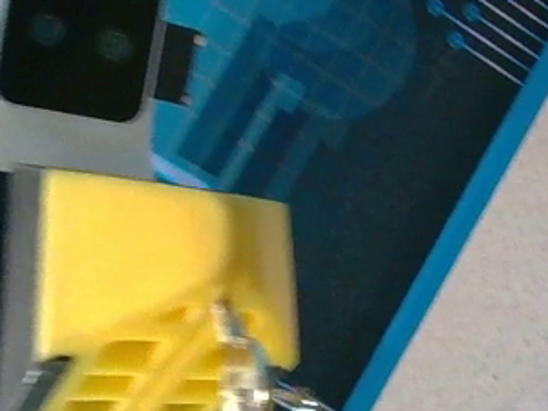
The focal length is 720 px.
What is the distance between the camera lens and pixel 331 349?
2.623 ft

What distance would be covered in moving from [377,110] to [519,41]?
0.19 m

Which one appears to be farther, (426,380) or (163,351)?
(426,380)

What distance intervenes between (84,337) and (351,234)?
692 millimetres

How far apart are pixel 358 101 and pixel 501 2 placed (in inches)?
8.08

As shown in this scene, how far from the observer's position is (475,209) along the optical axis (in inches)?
30.67

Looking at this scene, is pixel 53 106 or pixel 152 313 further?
pixel 53 106

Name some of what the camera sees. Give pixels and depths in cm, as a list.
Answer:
- small silver key [245, 380]: 13.7 cm

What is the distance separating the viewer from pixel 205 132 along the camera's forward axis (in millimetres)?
758

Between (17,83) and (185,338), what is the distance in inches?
3.66

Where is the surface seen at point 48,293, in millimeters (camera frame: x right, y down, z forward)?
(-37, 15, 118)

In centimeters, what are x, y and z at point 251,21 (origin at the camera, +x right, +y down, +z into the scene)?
(-2.5, -19.7, 76.2)

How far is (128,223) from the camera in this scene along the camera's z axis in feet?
0.39

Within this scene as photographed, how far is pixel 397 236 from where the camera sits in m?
0.81

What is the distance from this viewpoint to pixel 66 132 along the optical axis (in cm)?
18.6

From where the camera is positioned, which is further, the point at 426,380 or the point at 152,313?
the point at 426,380

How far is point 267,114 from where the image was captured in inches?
30.35

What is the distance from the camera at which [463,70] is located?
2.670 ft
